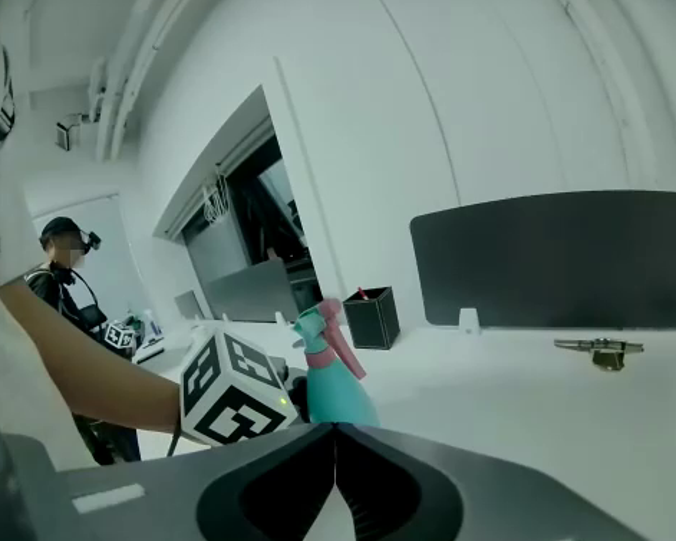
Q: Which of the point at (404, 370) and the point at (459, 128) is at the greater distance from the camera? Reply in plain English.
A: Depth comparison of the point at (404, 370) and the point at (459, 128): the farther is the point at (459, 128).
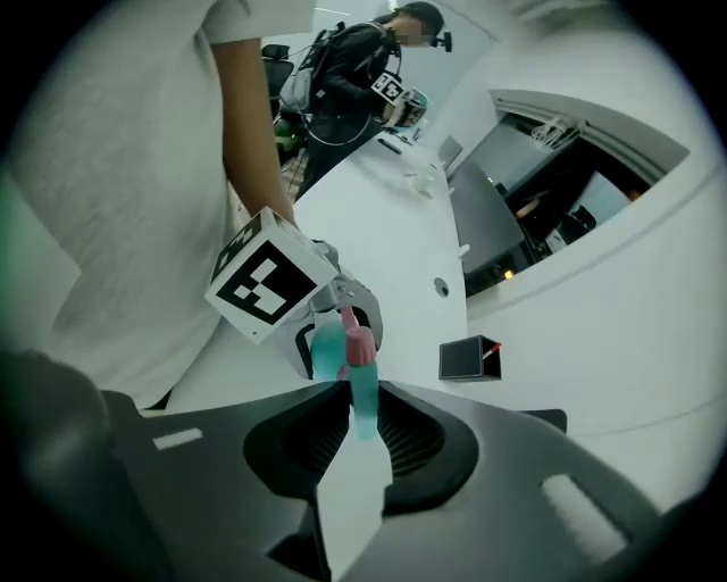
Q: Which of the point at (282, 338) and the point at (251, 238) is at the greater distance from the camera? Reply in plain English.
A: Depth comparison of the point at (282, 338) and the point at (251, 238): the farther is the point at (282, 338).
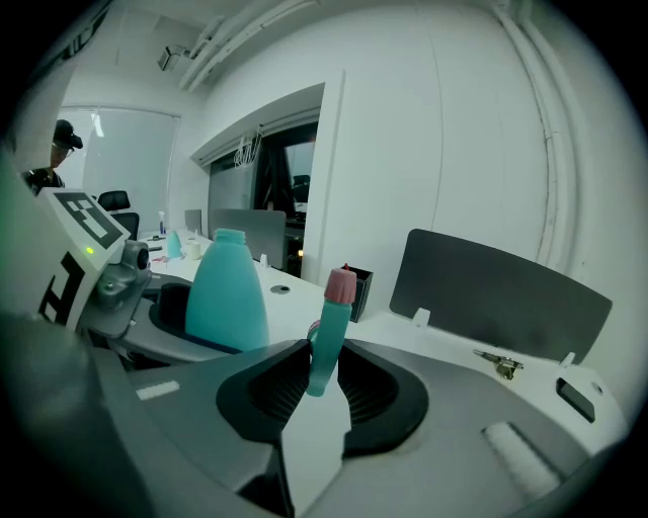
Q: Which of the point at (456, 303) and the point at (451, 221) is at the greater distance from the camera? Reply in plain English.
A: Depth comparison of the point at (456, 303) and the point at (451, 221): the farther is the point at (451, 221).
